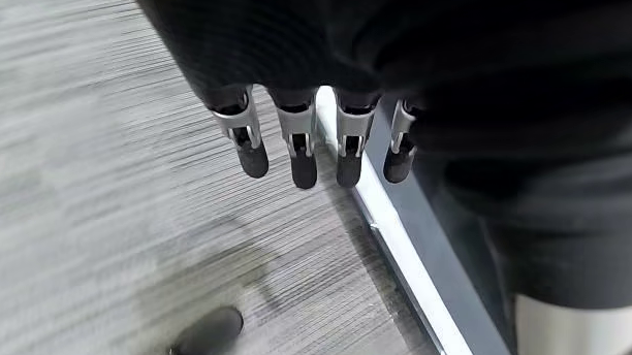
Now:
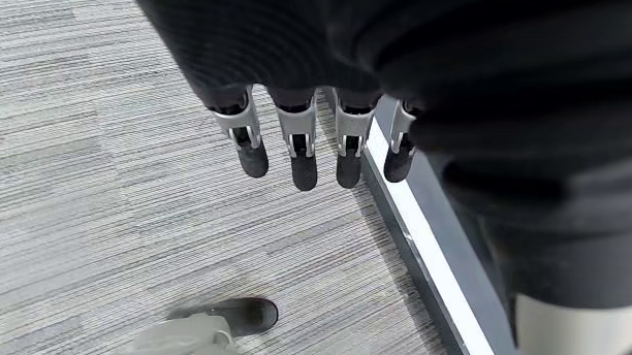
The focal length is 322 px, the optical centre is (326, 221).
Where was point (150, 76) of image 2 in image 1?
[88, 92]
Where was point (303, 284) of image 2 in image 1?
[284, 314]
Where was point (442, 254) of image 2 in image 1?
[431, 281]
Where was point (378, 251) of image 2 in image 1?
[364, 269]
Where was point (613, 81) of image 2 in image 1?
on the gripper
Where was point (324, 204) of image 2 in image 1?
[302, 223]
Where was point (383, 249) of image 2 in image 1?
[369, 266]
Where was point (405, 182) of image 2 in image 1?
[387, 203]
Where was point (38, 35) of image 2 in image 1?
out of view
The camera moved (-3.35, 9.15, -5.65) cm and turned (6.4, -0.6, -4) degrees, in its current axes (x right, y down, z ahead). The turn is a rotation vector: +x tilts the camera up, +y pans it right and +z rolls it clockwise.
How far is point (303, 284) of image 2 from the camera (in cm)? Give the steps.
Same point in image 1: (284, 314)
Lens distortion: small
With the camera's turn undone = (284, 314) rotated by (-6.4, 0.6, 4) degrees = (278, 351)
Shift in y = 351 - 284 = 67 px
Pixels from centre = 351 - 221 = 130 px
Depth = (focal length · move down - pixels from centre · move ahead) / shift = (322 · 9.15 - 130 · (-5.65)) / 67 = (2946.3 - (-734.5)) / 67 = 3680.8 / 67 = 54.9 cm
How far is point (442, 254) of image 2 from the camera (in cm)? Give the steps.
Same point in image 1: (431, 281)
Lens distortion: small
With the camera's turn undone = (431, 281) rotated by (-6.4, 0.6, 4) degrees = (432, 327)
Shift in y = 327 - 254 = 73 px
Pixels from centre = 327 - 221 = 106 px
Depth = (focal length · move down - pixels from centre · move ahead) / shift = (322 · 9.15 - 106 · (-5.65)) / 73 = (2946.3 - (-598.9)) / 73 = 3545.2 / 73 = 48.6 cm
